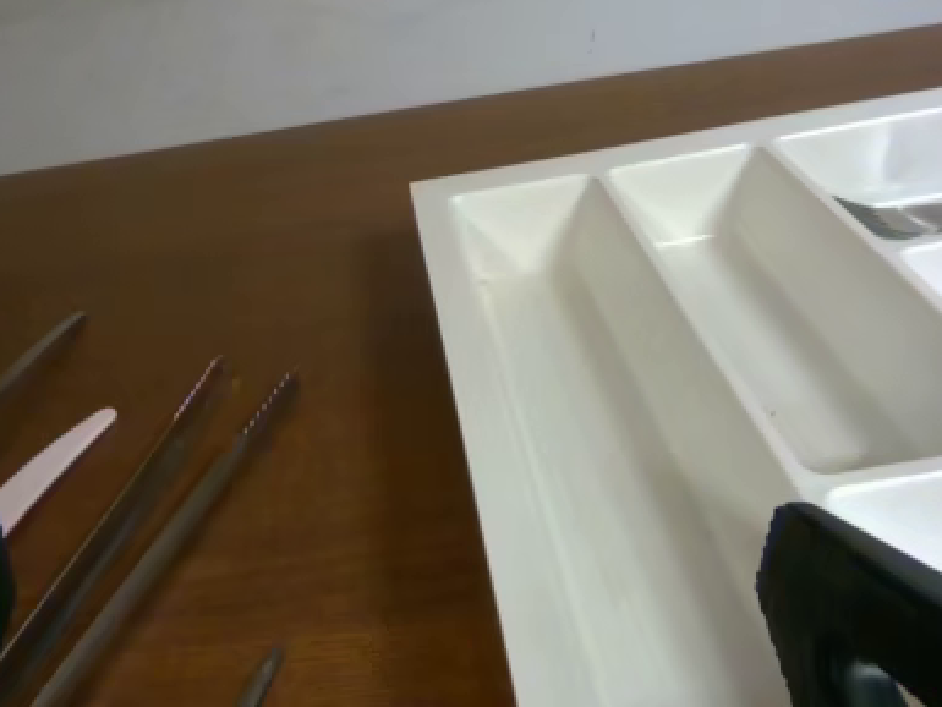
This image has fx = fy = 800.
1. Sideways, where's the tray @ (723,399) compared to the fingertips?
11.5 cm right
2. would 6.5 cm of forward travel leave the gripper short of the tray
yes
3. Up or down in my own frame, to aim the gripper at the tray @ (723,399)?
down
